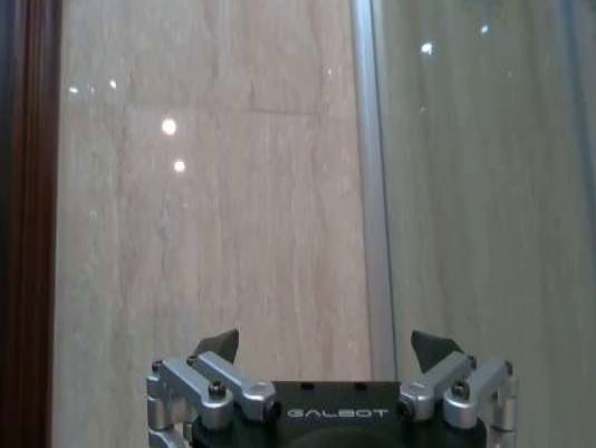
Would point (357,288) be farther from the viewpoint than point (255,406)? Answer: yes
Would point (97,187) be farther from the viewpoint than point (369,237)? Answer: no
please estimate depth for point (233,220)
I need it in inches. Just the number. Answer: 24
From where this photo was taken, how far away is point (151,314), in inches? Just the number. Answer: 22
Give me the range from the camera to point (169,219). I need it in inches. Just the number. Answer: 23
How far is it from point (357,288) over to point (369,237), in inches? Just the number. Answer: 3
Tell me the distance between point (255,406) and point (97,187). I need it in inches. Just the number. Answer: 21
